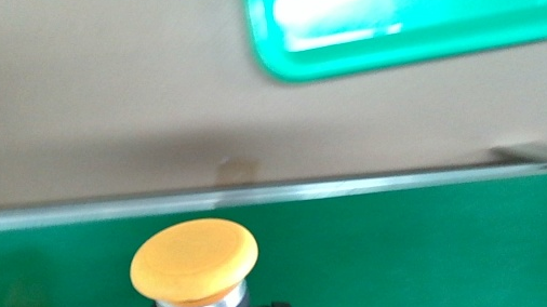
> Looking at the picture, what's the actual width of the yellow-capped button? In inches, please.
1.6
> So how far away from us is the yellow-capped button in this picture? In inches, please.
5.1
